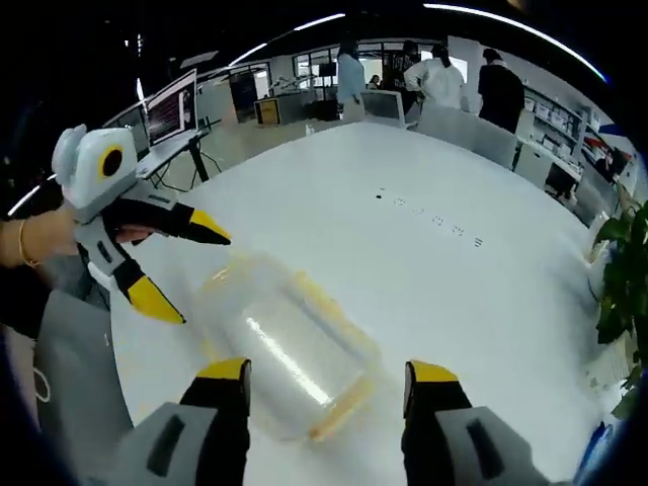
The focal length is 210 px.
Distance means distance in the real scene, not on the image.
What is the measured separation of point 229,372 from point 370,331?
17.7 centimetres

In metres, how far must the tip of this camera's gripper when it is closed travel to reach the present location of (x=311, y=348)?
0.11

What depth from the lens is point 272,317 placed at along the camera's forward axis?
25.0 centimetres

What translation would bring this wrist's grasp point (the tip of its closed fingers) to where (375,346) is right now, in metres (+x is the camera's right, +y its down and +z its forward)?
(0.044, 0.040, 0.087)

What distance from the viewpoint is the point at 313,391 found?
18.8 cm

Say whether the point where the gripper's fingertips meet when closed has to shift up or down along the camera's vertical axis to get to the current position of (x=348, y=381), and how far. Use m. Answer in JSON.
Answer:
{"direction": "down", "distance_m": 0.069}

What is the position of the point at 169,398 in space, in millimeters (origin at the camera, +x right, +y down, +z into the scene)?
(-199, 178, 174)

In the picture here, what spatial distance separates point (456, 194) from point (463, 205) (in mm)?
40

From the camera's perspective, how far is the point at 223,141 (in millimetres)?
3485

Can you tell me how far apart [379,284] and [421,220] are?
0.534ft

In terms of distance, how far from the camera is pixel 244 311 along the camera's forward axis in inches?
10.16

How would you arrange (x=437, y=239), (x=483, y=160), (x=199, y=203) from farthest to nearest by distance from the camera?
(x=483, y=160) > (x=199, y=203) > (x=437, y=239)

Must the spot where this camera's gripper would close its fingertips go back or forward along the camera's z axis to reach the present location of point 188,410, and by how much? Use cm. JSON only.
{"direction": "back", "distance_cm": 8.1}

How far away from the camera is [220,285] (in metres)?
0.29

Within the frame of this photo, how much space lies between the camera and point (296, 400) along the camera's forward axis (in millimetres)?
182

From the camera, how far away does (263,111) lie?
11.896 ft

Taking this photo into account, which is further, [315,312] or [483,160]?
[483,160]

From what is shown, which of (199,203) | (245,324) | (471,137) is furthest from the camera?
(471,137)

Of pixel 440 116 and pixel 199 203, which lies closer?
pixel 199 203

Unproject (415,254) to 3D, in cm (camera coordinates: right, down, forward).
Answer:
(13.4, -0.7, 29.5)

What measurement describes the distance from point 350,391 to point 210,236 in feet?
0.68

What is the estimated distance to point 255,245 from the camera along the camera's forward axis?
0.34m

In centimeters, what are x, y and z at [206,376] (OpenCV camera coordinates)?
(-5.3, 5.2, 7.4)

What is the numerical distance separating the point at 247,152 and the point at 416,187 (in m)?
3.04

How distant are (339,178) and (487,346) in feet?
1.43

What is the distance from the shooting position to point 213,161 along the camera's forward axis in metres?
2.67

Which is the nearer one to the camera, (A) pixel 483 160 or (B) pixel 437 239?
(B) pixel 437 239
